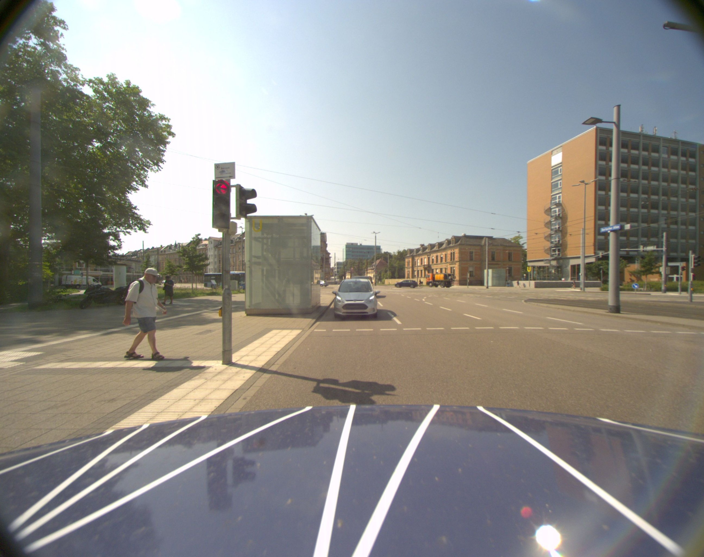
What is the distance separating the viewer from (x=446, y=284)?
172 ft

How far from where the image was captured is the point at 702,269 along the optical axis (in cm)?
4975

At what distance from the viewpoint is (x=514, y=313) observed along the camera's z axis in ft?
38.0

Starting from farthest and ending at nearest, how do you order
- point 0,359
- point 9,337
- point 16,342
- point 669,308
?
1. point 669,308
2. point 9,337
3. point 16,342
4. point 0,359

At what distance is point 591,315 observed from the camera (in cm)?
1106

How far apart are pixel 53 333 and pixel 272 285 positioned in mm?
6592

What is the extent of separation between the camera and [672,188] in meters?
64.7

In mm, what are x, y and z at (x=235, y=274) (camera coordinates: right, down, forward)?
(-18728, -1017, 39307)

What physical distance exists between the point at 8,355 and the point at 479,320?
13013 millimetres

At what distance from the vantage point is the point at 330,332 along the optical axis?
7.76 meters

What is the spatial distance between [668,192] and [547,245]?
30.1 meters

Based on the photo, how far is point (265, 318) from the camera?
34.0 feet

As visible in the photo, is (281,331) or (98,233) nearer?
(281,331)

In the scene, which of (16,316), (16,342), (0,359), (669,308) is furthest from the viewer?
(669,308)

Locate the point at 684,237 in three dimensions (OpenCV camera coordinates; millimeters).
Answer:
(88304, -11774, 65920)

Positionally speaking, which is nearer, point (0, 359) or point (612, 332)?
point (0, 359)

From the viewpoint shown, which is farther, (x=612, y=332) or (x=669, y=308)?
(x=669, y=308)

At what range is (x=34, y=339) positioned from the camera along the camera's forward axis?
6.90m

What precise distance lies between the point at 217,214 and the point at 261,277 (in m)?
6.53

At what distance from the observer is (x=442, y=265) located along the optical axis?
7512 centimetres

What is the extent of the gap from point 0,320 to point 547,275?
3653 inches

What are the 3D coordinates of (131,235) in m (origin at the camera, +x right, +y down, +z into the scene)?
(-25.25, -5.23, 28.08)

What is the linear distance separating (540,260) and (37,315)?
307 feet
